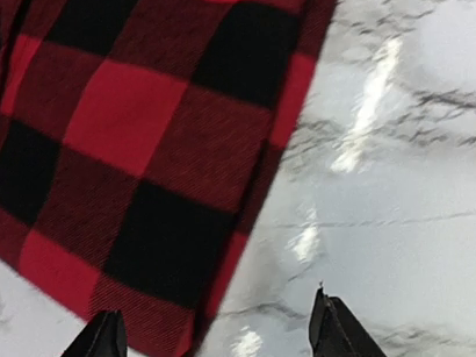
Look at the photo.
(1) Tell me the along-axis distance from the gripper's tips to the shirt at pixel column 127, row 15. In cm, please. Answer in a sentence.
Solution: Projected onto the approach axis, the distance from the fingertips to the shirt at pixel column 127, row 15 comes to 12.4 centimetres.
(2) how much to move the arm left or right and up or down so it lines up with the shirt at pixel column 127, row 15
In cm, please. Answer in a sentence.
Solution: For a straight-on approach to the shirt at pixel column 127, row 15, shift the end effector 3.7 centimetres left and 5.5 centimetres up.
